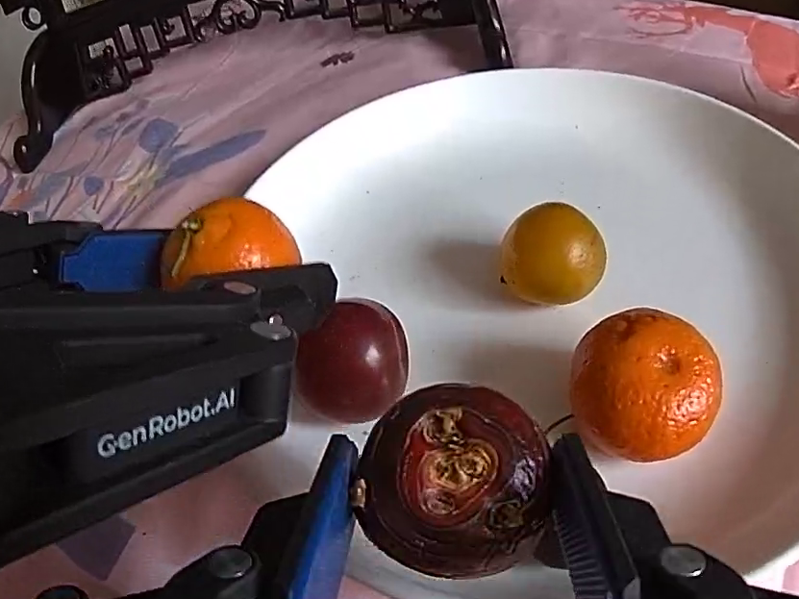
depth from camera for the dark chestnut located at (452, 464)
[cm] Looks like 10.7 cm.
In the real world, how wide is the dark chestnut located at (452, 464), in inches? Somewhere near 1.4 in.
